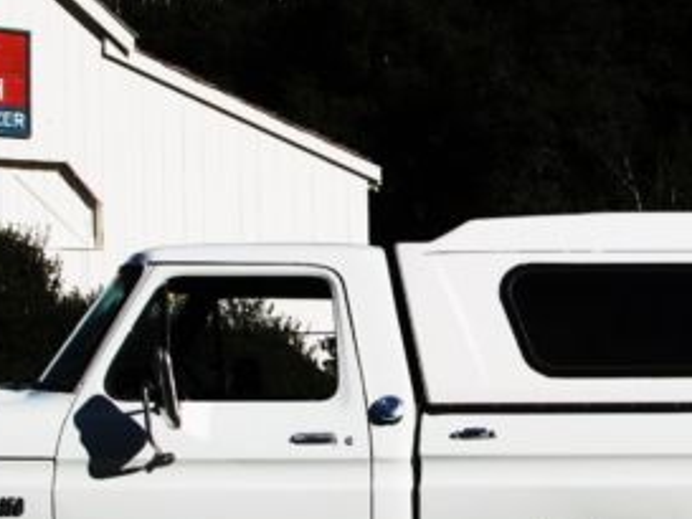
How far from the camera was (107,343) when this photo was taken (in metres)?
6.33

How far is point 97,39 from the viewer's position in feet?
60.7

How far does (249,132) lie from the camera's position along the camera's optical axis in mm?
19247

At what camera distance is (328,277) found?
21.0ft

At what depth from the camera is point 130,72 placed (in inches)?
735

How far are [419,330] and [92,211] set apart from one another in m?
12.5

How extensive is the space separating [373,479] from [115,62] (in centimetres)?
1303

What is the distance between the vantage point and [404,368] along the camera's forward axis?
626cm

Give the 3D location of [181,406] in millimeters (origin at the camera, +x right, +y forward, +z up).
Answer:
(-592, 6253, -530)

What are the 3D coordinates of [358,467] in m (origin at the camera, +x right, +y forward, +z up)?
(0.04, 6.13, -0.74)

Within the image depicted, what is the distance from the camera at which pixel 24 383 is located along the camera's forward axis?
6.80m

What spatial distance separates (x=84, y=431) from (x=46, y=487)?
238 mm

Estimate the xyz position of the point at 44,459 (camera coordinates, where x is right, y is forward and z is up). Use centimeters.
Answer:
(-107, 619, -71)

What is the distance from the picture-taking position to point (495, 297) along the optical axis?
6319mm

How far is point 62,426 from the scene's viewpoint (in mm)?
6231

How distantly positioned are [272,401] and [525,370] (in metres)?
0.92

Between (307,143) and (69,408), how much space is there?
13.5 m
